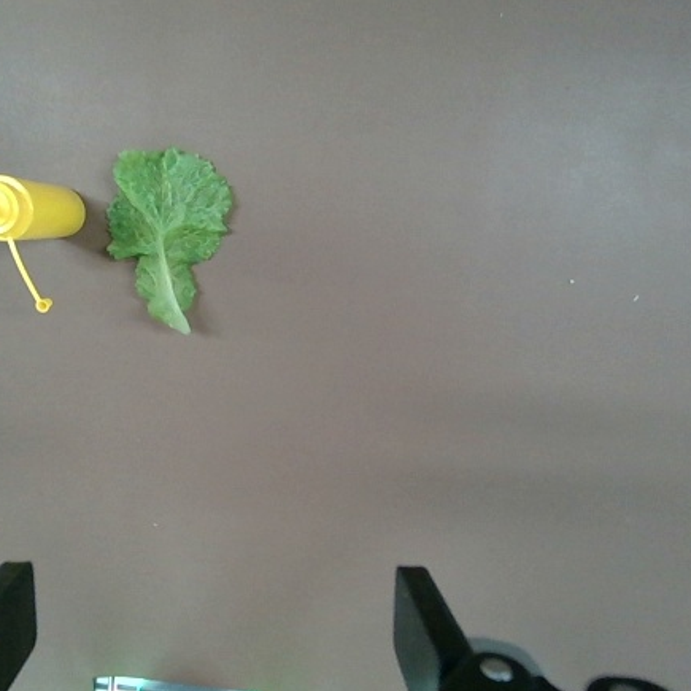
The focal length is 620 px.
(1) You're looking through the wrist camera. How would you move to aim straight at the lettuce leaf @ x=165, y=229?
Solution: left by 0.074 m / up by 0.130 m
(2) How far forward, along the gripper's axis, is the lettuce leaf @ x=165, y=229 from the tips of the jaws?
Solution: 0.425 m
